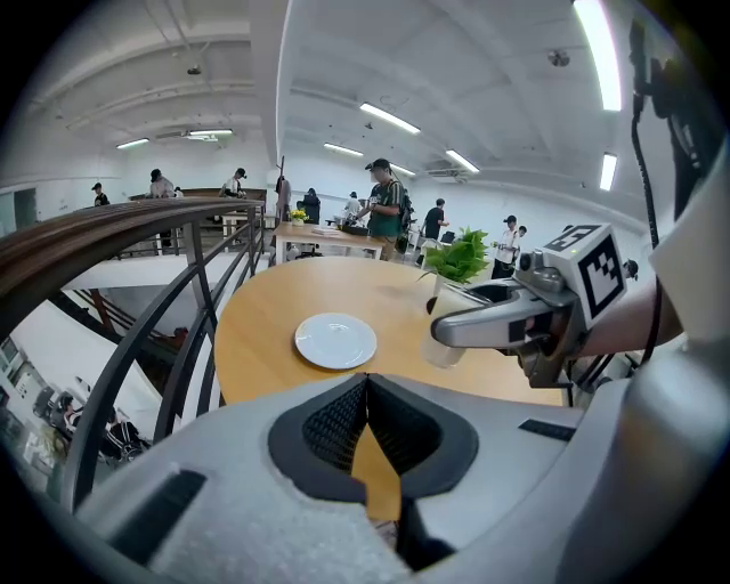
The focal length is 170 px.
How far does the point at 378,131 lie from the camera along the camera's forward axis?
3835 mm

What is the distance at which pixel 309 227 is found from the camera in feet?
5.846

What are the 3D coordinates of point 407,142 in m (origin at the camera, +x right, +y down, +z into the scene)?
(1.281, -4.467, 4.128)

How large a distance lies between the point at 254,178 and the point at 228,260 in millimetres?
4070

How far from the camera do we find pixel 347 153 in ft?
17.111

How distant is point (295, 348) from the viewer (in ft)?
0.940

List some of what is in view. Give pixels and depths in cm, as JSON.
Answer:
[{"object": "dish", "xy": [337, 339], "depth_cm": 31.9}, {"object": "cup", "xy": [443, 357], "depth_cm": 15.5}]

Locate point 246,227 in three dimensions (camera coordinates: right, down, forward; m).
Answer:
(-1.026, -0.555, 1.283)

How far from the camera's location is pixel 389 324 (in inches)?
16.19

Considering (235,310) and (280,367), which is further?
(235,310)

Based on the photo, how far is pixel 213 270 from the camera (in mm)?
1971

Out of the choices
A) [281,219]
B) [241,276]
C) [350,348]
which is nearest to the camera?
[350,348]

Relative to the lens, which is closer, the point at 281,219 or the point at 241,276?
the point at 241,276

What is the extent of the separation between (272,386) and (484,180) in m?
6.398

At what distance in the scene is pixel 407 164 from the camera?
18.405ft

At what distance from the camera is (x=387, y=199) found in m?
1.772

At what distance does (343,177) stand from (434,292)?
6.557 m

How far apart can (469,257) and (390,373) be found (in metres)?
0.437
